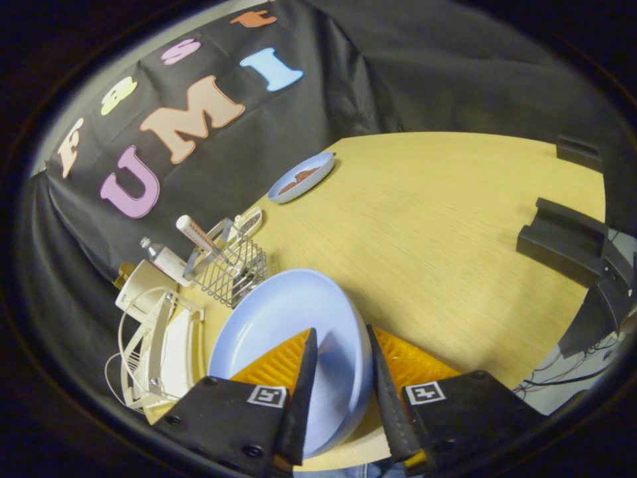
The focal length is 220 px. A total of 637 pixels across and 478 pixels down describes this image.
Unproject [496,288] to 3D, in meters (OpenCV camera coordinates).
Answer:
(0.120, 0.038, 0.108)

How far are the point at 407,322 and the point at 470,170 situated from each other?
0.233 metres

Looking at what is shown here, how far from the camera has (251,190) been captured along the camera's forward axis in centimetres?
84.0

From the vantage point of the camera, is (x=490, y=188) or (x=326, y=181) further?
(x=326, y=181)

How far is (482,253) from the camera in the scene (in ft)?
0.444

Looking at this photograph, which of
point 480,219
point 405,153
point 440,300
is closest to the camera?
point 440,300

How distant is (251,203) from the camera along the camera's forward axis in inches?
34.01

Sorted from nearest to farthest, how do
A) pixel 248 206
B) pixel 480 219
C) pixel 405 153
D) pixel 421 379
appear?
pixel 421 379 < pixel 480 219 < pixel 405 153 < pixel 248 206

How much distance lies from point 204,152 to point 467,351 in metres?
0.953

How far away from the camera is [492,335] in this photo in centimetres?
8.7

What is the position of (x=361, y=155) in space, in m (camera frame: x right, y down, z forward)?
(0.098, -0.229, 0.477)

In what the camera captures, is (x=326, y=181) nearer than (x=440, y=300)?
No

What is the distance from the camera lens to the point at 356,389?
0.246 ft

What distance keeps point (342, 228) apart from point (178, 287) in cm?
65.3

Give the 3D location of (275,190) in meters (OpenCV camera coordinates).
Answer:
(-0.120, -0.152, 0.571)

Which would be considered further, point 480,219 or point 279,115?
point 279,115

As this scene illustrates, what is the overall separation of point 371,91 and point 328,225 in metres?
0.800

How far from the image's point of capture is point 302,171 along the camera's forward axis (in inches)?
22.24

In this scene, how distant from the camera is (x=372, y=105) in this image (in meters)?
0.715

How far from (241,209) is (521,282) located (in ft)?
2.996

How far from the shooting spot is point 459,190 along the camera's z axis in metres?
0.206

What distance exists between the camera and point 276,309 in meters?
0.214

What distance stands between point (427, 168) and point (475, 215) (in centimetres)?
14.8
